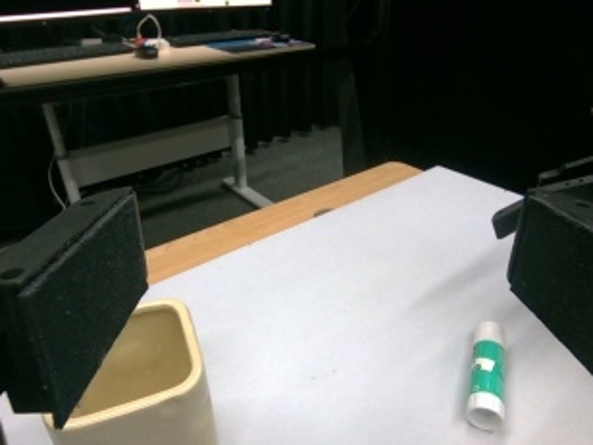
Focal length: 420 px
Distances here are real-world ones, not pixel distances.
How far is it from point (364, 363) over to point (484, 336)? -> 10.5 centimeters
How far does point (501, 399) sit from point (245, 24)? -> 234.1 centimeters
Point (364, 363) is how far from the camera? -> 36.0 centimeters
